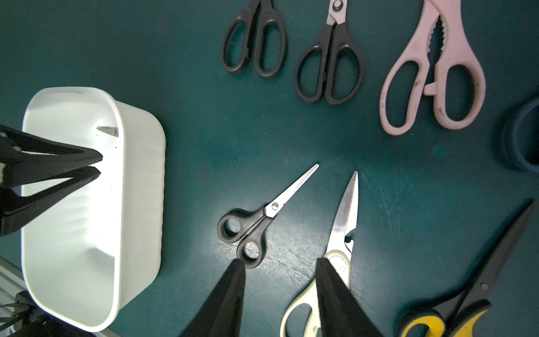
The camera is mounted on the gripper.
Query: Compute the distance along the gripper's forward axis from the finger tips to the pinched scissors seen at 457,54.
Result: 122 millimetres
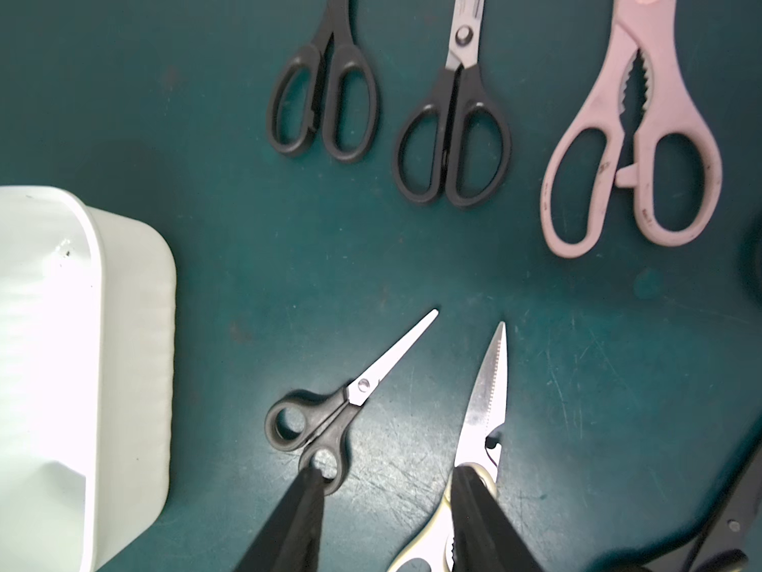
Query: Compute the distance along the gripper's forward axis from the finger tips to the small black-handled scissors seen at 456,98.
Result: 166 millimetres
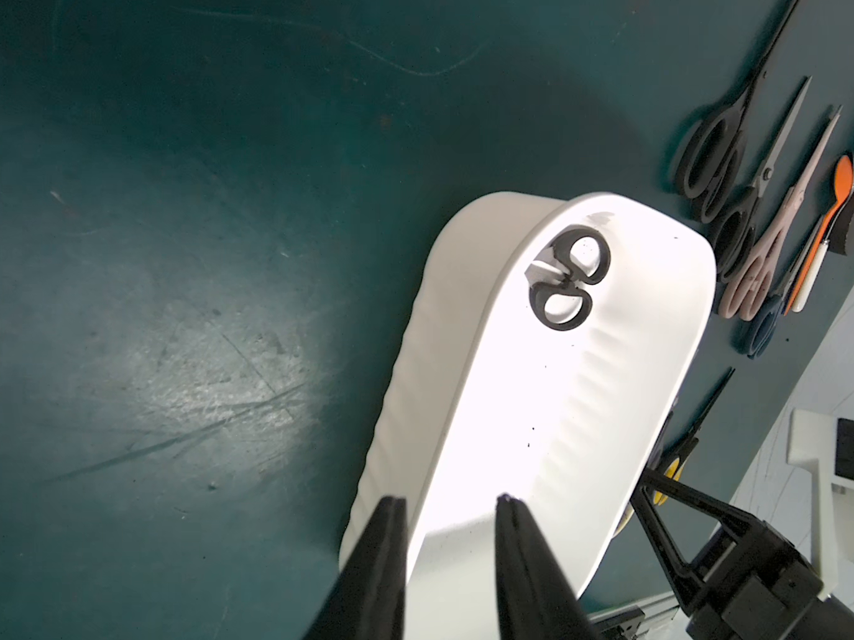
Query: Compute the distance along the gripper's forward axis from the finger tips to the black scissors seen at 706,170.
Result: 225 millimetres
